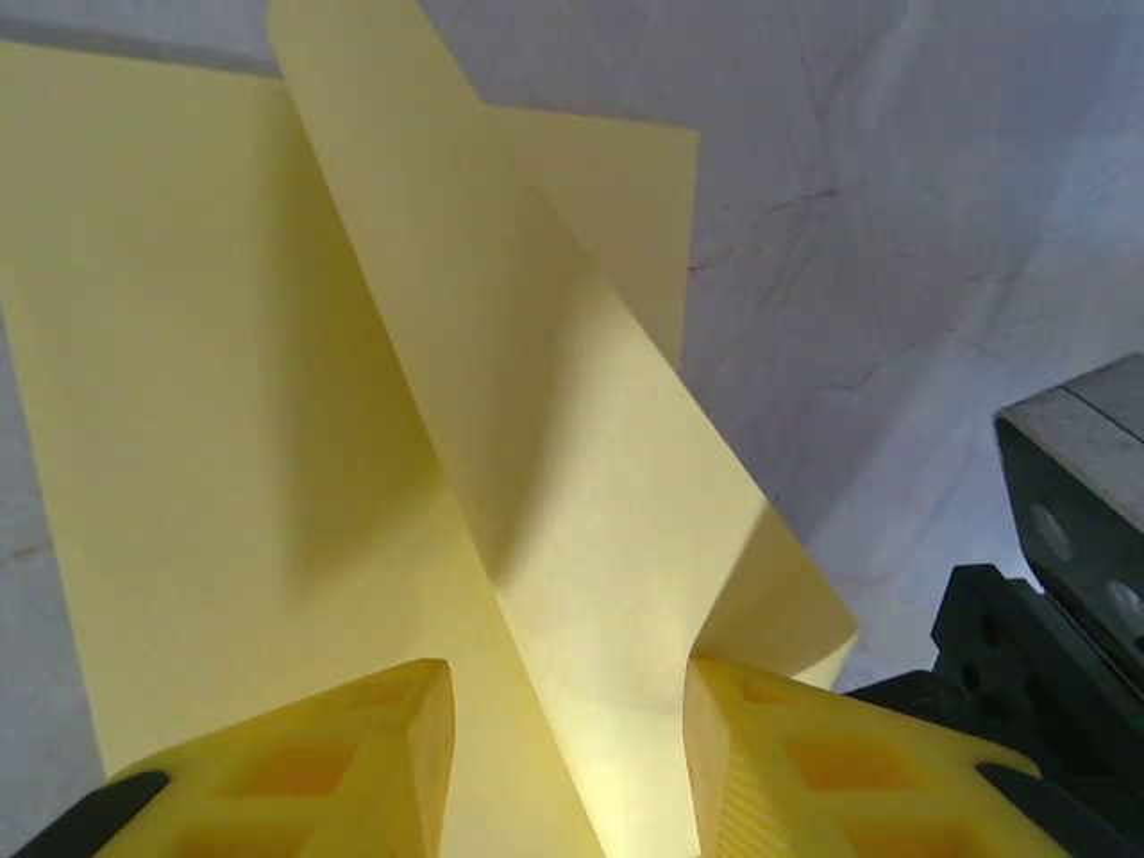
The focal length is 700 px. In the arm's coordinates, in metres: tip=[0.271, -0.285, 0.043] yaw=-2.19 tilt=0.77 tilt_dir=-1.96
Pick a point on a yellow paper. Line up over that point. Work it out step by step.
Yellow paper: pixel (614, 517)
Spot straight below the gripper: (567, 697)
Offset right in the image ≈ 0.000 m
Offset up in the image ≈ 0.028 m
Image right, in the arm's axes = (cos(yaw), sin(yaw)) = (cos(-2.19), sin(-2.19)) = (-0.580, -0.814)
Image up, in the arm's axes = (-sin(yaw), cos(yaw)) = (0.814, -0.580)
Move = offset right * image right + offset up * image up = 0.000 * (-0.580, -0.814) + 0.028 * (0.814, -0.580) = (0.023, -0.016) m
New position = tip + move = (0.271, -0.285) + (0.023, -0.016) = (0.294, -0.301) m
Length of the move = sqrt(0.023^2 + (-0.016)^2) = 0.028 m
Lined up already (within 0.02 m)? 0.028 >= 0.02, so no
